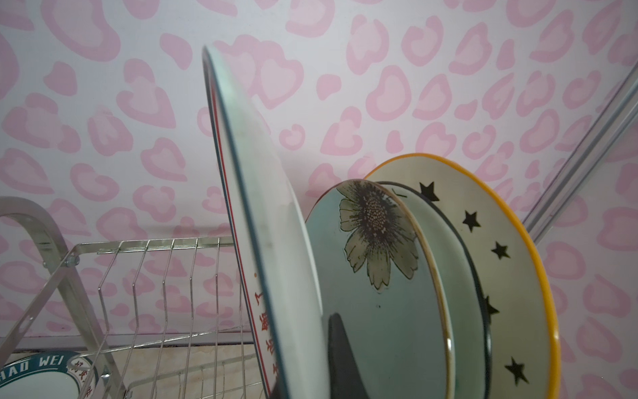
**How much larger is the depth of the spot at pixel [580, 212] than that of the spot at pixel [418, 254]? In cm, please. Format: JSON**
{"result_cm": 31.4}

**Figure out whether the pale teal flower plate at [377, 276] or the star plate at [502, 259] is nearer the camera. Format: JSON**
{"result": "star plate"}

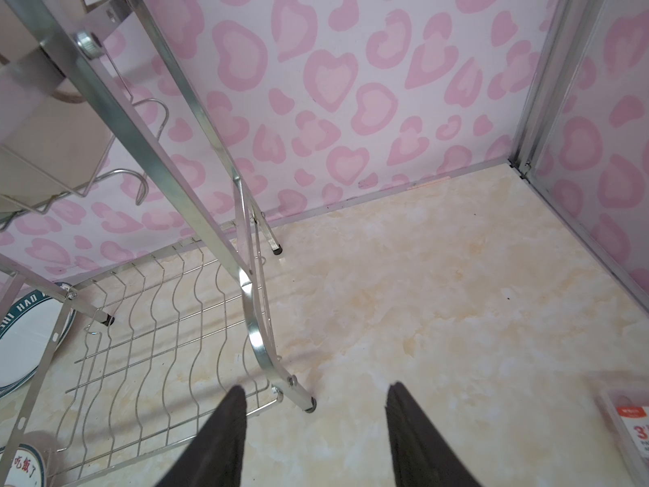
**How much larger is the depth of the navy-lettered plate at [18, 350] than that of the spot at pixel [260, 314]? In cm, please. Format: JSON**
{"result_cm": 22.1}

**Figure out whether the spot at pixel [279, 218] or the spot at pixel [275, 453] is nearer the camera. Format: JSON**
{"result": "spot at pixel [275, 453]"}

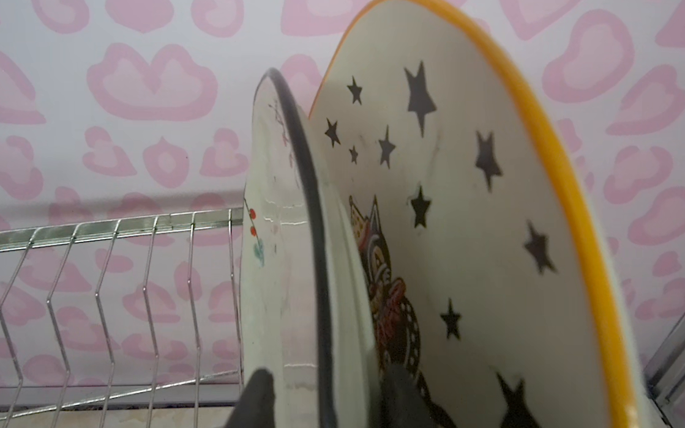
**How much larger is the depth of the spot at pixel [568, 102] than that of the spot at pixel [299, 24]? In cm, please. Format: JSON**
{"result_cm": 5.3}

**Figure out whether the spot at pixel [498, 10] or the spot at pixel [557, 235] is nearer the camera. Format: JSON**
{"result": "spot at pixel [557, 235]"}

